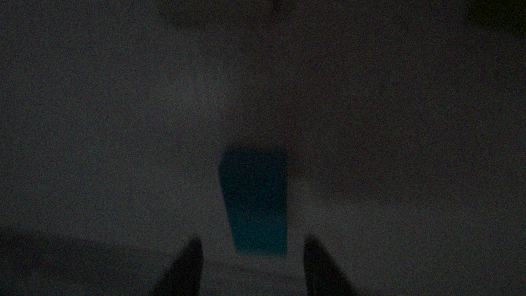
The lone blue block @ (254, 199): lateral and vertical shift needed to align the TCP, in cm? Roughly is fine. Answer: Left 0 cm, then up 2 cm
